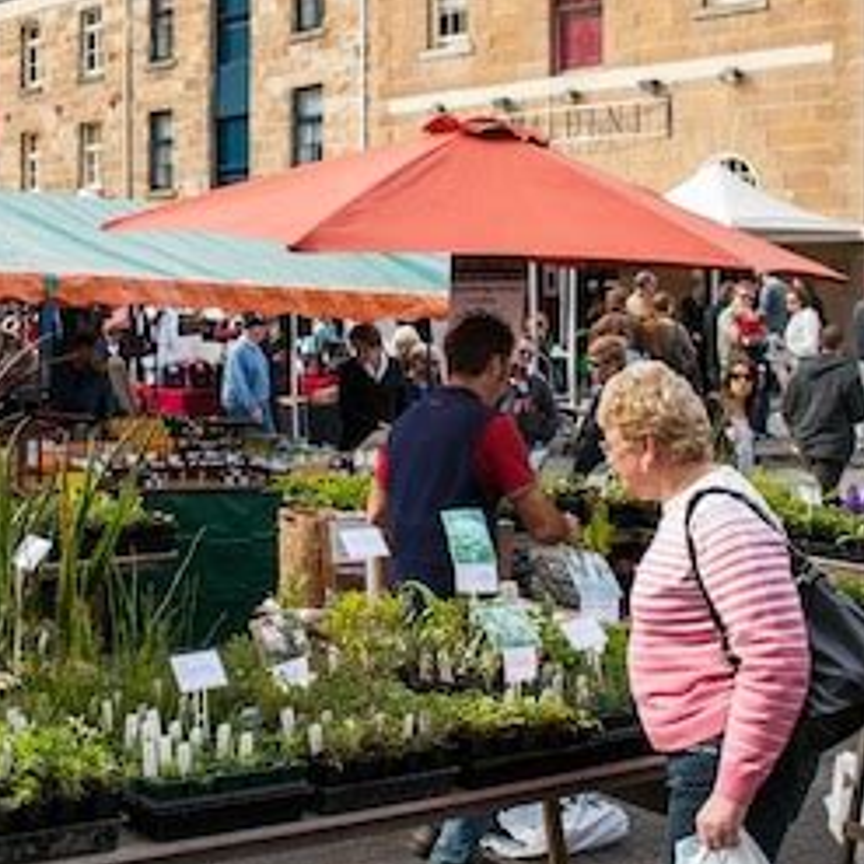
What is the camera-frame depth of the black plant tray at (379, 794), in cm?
400.0
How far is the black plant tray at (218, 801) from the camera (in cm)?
374.2
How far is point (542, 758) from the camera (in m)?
4.250
